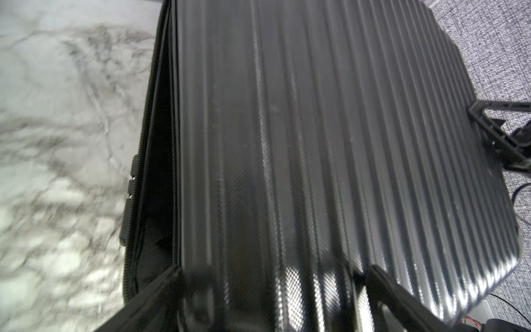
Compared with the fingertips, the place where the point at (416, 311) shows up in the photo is lower.
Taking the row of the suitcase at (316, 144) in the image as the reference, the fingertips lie below it.
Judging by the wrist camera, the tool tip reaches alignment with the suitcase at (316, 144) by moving up.
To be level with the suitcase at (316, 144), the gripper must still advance 1.2 in.
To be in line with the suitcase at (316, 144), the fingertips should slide 1.0 in to the right.
